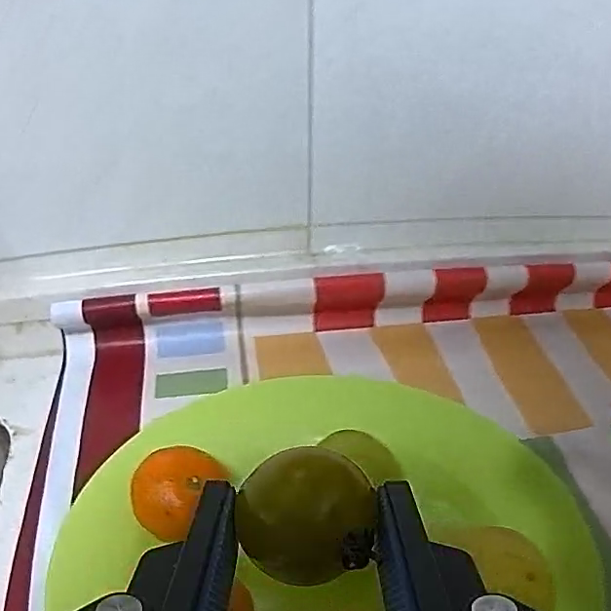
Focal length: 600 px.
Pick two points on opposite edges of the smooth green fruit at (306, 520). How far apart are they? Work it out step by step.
True span ≈ 2.9 cm
Endpoints: (299, 446), (313, 586)
Span in pixels = sqrt((313 - 299)^2 + (586 - 446)^2) = 141 px
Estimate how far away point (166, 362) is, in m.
0.349
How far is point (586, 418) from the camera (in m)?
0.309
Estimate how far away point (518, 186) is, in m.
0.359
